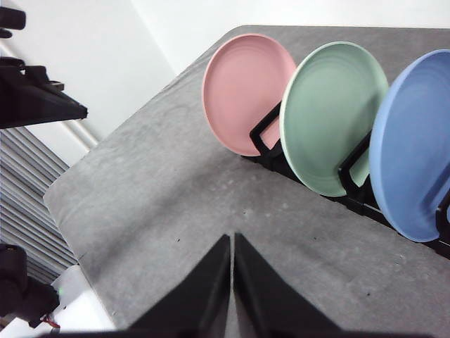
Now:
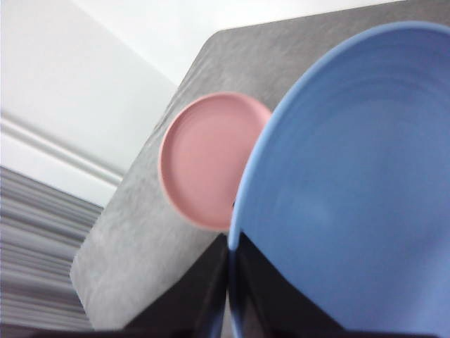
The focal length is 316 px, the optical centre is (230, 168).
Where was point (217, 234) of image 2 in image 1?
[219, 169]
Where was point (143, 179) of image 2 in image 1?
[145, 126]
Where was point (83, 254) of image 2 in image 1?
[63, 181]
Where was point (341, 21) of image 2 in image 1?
[357, 33]
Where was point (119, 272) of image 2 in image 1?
[106, 195]
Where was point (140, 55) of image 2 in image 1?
[153, 37]
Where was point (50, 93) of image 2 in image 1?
[58, 39]
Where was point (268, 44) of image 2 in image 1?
[289, 40]
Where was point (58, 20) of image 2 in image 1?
out of view
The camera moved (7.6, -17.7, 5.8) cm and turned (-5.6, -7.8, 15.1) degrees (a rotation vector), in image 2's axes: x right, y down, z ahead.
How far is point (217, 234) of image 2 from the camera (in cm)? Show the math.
In image 1: (219, 169)
Lens distortion: small
With the camera's turn undone = (219, 169) rotated by (5.6, 7.8, -15.1) degrees = (258, 135)
Disparity in y = 135 - 234 = -99 px
Pixels from centre = 135 - 168 = -33 px
Depth = (focal length * move down - pixels from centre * move ahead) / disparity = (316 * (-17.7) - (-33) * 5.8) / (-99) = (-5593.2 - (-191.4)) / (-99) = -5401.8 / (-99) = 54.6 cm
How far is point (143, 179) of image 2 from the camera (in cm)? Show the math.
In image 1: (145, 126)
Lens distortion: small
With the camera's turn undone = (145, 126) rotated by (5.6, 7.8, -15.1) degrees = (177, 114)
Disparity in y = 114 - 179 = -65 px
Pixels from centre = 114 - 168 = -54 px
Depth = (focal length * move down - pixels from centre * move ahead) / disparity = (316 * (-17.7) - (-54) * 5.8) / (-65) = (-5593.2 - (-313.2)) / (-65) = -5280 / (-65) = 81.2 cm
